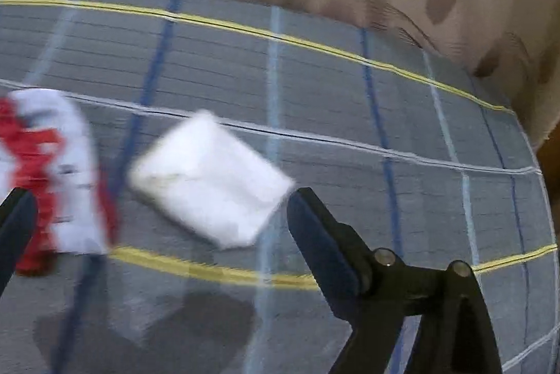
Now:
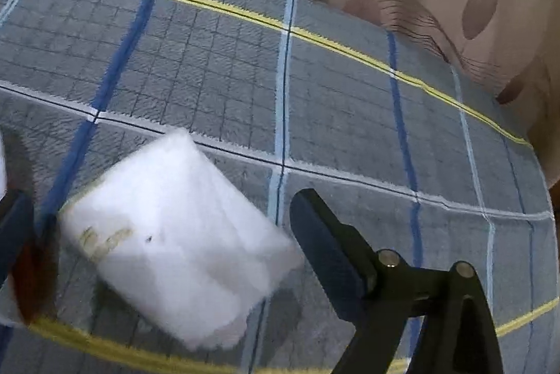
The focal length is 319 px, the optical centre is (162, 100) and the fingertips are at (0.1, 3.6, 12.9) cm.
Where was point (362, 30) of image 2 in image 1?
[338, 30]
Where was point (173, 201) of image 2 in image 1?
[205, 160]
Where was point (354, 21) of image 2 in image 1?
[331, 24]
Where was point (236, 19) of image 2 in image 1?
[237, 33]
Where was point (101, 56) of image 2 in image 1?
[138, 69]
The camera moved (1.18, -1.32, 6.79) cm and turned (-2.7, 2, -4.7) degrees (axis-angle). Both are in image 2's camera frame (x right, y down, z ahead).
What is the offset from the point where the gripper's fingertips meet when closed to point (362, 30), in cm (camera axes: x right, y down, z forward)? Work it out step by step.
Match in image 1: (338, 30)
Lens distortion: too large to triangulate
Depth ≈ 22.3 cm
Right of the camera ≈ 16.7 cm
Down from the camera ≈ -5.9 cm
Offset = (right, down, depth) − fingertips = (16.7, -5.9, 22.3) − (0.1, 3.6, 12.9) = (16.6, -9.5, 9.4) cm
Would closing now pinch that exact spot? no
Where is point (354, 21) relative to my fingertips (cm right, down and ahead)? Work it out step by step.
Match in image 1: (331, 24)
Lens distortion: too large to triangulate
Depth ≈ 22.6 cm
Right of the camera ≈ 16.1 cm
Down from the camera ≈ -6.6 cm
Offset = (right, down, depth) − fingertips = (16.1, -6.6, 22.6) − (0.1, 3.6, 12.9) = (16.0, -10.2, 9.7) cm
Would closing now pinch that exact spot? no
